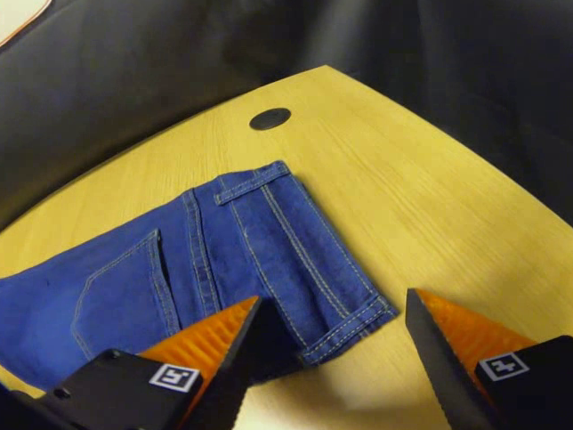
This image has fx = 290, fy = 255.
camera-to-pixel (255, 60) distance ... 418 millimetres.
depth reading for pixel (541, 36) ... 224 millimetres.
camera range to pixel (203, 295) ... 174 millimetres.
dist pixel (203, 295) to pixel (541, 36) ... 591 millimetres.
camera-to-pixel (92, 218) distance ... 319 millimetres.
